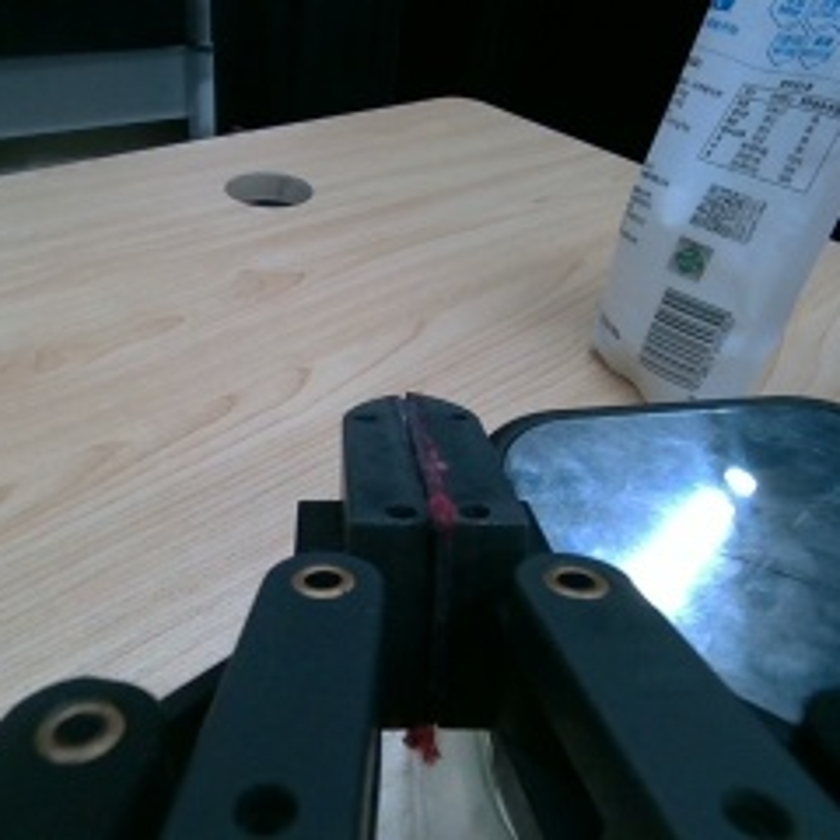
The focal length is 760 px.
Input: What's the distance from my viewpoint to the barcode at (687,330) in cm? Round it.
Output: 27cm
Input: With the gripper opened to 5.3cm, will the barcode at (687,330) fit between the fingers? (Y/N)
Output: Y
